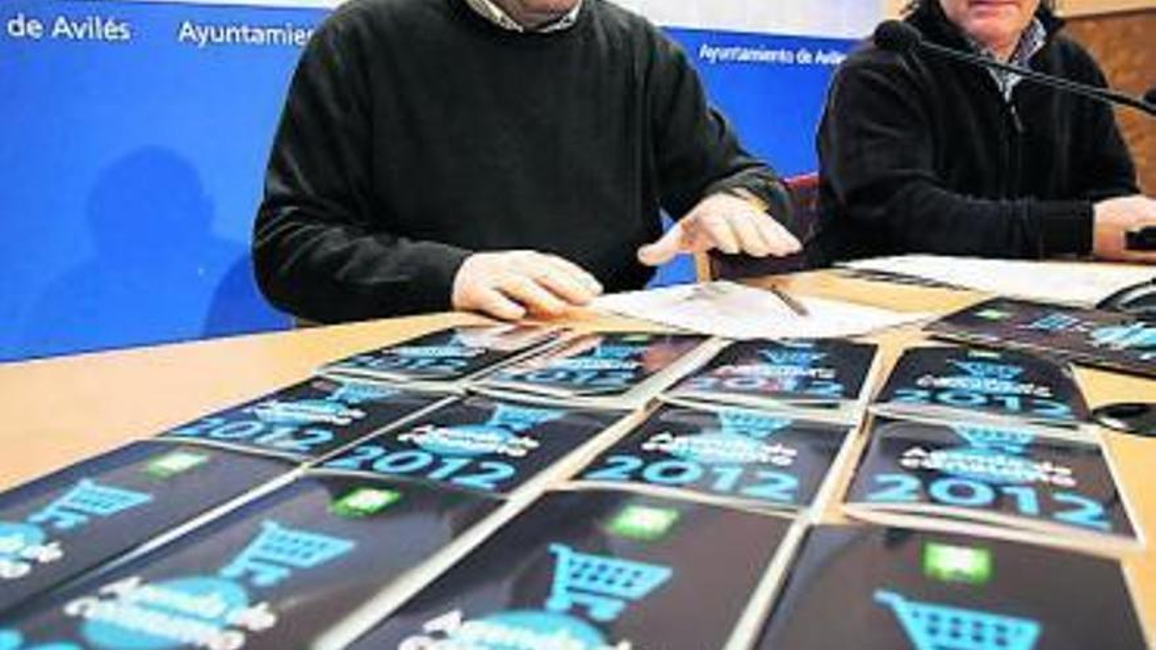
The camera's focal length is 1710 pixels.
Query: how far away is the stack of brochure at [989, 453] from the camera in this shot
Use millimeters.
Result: around 1059 mm
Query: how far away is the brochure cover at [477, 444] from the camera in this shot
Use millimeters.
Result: around 1086 mm
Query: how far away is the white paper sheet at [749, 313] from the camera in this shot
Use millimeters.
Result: around 1522 mm
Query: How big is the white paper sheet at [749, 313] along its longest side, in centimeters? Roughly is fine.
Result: around 30 cm
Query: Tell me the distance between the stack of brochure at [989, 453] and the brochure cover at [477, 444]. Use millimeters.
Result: around 320 mm
